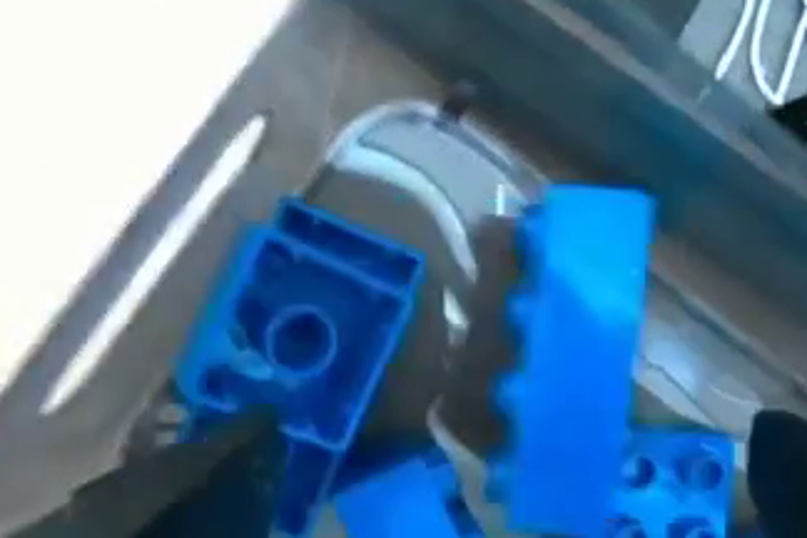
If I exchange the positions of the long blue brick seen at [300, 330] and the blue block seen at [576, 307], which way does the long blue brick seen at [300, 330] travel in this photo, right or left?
right
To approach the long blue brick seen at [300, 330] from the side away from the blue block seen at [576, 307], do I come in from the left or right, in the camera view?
left
